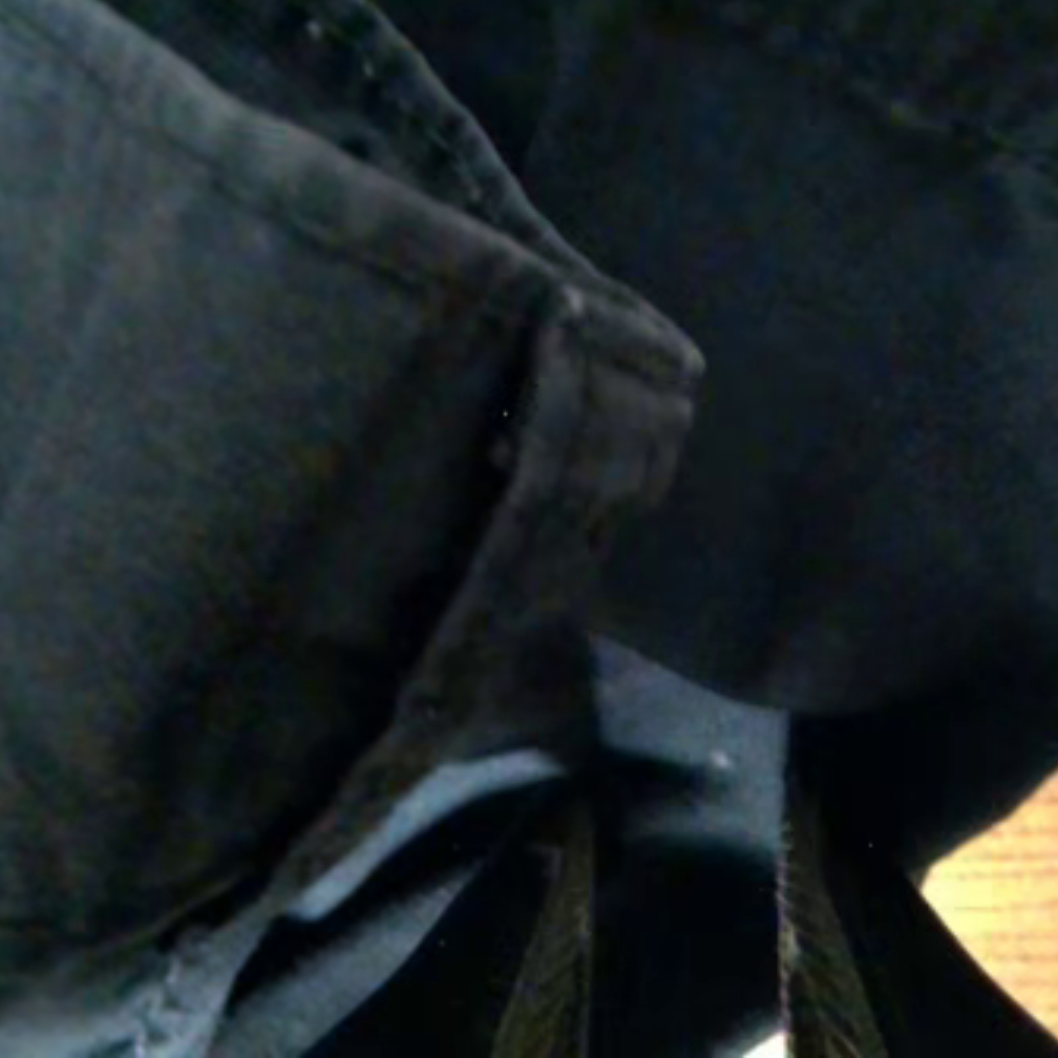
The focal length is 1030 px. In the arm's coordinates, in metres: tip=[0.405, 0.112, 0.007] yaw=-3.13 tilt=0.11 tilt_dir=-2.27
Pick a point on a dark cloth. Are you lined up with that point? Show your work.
Dark cloth: pixel (259, 615)
Going straight down, the gripper lands at: (670, 773)
Error right in the image ≈ -0.037 m
Error up in the image ≈ 0.024 m
Image right, in the arm's axes = (cos(yaw), sin(yaw)) = (cos(-3.13), sin(-3.13)) = (-1.000, -0.012)
Image up, in the arm's axes = (-sin(yaw), cos(yaw)) = (0.012, -1.000)
Move = error right · image right + error up · image up = -0.037 · (-1.000, -0.012) + 0.024 · (0.012, -1.000) = (0.037, -0.024) m
New position = tip + move = (0.405, 0.112) + (0.037, -0.024) = (0.442, 0.088) m
Distance to move = √(0.037² + (-0.024)²) = 0.044 m
Lined up (within 0.02 m)? 0.044 ≥ 0.02, so no
